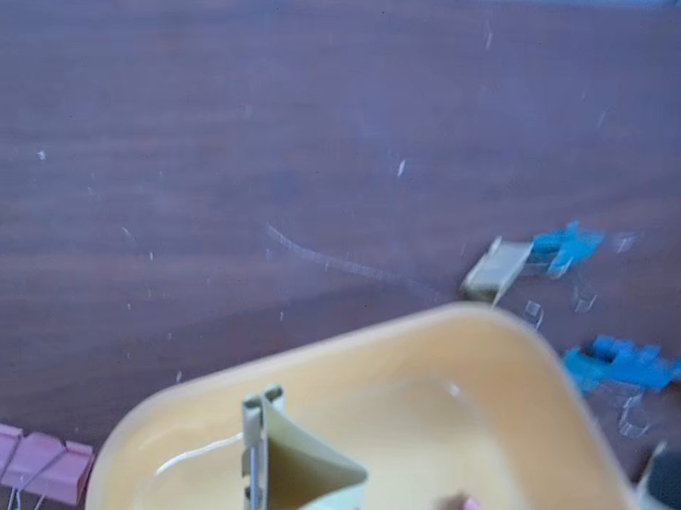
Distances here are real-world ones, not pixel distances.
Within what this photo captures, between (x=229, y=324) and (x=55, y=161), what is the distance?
0.512 feet

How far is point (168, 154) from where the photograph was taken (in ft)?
1.105

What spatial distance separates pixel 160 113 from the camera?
352 millimetres

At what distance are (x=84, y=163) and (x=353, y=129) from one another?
207 millimetres

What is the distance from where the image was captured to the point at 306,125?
395mm

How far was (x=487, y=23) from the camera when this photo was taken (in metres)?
0.546

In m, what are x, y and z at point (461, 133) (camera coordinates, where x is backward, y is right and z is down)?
(-0.454, 0.095, -0.091)

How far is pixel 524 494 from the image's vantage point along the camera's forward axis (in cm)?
29.7

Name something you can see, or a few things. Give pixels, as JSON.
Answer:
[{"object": "yellow binder clip", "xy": [312, 506]}]

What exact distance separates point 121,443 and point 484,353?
211 millimetres

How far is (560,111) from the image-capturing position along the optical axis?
0.516 meters

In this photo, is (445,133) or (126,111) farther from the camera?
(445,133)

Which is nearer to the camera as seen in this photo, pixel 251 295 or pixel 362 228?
pixel 251 295

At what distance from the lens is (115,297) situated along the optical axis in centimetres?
27.2

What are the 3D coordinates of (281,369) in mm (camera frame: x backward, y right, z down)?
(-220, -28, 51)

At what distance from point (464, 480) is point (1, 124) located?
0.367 metres

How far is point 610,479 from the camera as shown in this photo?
256 mm

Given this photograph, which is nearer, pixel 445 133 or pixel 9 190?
pixel 9 190
